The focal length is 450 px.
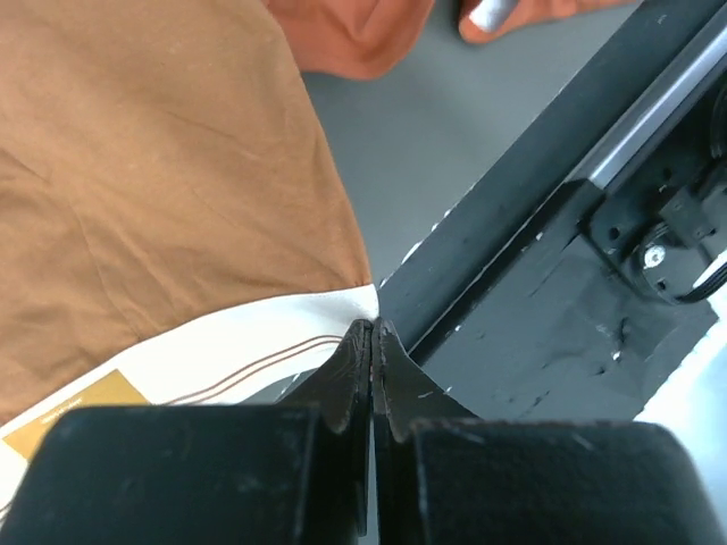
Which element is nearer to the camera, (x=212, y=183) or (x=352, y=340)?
(x=352, y=340)

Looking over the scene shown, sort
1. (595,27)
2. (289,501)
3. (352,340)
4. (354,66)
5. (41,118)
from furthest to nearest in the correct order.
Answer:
(595,27) > (354,66) > (41,118) > (352,340) > (289,501)

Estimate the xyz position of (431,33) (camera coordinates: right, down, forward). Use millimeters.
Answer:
(27, -106, 194)

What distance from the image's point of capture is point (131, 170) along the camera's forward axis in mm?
160

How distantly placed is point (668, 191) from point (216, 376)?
226 mm

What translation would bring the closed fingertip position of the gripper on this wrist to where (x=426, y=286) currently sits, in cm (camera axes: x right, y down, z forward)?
(2.7, -1.3, 6.8)

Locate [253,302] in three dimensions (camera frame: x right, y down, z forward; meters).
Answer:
(-0.044, 0.011, 0.169)

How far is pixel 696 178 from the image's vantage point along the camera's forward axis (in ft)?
0.719

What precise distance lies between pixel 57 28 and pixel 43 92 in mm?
23

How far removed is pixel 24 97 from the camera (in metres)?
0.153

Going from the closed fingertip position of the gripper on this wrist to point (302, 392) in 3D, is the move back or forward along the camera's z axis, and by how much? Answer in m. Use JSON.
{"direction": "back", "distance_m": 0.063}

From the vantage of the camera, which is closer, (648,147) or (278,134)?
(278,134)

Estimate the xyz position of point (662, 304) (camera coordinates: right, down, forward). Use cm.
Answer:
(15.4, 1.7, 23.1)

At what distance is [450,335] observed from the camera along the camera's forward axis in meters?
0.216

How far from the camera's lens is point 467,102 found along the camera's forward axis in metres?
0.202

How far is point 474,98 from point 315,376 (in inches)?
6.28

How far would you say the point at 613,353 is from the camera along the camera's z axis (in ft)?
0.756

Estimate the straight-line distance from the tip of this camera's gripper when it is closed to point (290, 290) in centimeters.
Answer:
3.7

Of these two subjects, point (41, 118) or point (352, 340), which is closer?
point (352, 340)

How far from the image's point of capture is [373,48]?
0.184m

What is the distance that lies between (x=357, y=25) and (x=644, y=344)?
212mm

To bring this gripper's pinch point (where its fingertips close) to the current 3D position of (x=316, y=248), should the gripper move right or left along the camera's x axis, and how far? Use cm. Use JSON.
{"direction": "left", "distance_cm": 2.1}

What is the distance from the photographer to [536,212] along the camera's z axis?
22.6cm

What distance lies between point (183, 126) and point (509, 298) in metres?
0.162

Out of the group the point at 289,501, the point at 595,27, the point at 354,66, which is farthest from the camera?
the point at 595,27

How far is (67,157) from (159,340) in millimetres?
75

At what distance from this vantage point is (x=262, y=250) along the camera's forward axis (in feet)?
0.546
